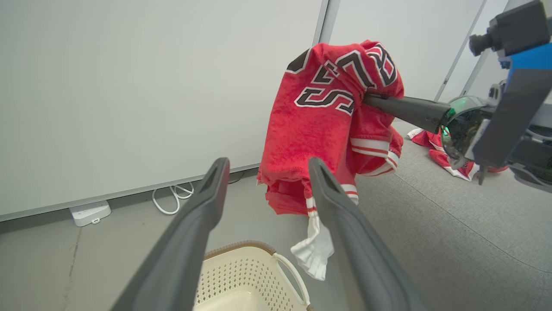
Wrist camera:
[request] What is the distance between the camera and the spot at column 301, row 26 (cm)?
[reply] ~65.6 cm
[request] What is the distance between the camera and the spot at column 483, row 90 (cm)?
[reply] ~118.6 cm
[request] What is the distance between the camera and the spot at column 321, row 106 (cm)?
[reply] ~19.8 cm
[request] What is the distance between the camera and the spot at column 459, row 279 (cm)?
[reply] ~33.4 cm
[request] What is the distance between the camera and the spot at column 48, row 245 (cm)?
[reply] ~51.9 cm
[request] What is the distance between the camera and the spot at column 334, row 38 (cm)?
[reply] ~74.0 cm
